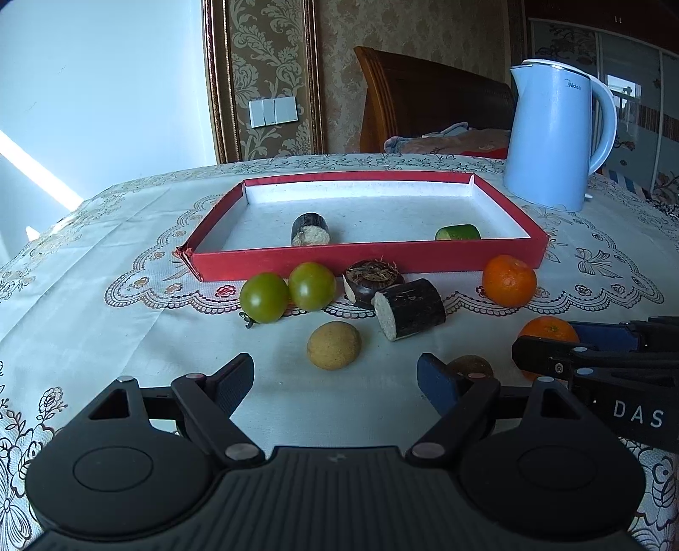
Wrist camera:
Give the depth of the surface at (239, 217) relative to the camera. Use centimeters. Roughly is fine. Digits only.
37

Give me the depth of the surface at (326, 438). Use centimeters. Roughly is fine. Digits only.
14

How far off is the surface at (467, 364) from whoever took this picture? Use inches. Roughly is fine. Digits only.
6

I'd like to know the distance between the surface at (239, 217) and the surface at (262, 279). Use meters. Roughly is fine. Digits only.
0.19

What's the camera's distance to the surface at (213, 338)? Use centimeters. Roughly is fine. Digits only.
20

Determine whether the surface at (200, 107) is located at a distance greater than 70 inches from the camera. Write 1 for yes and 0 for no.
0

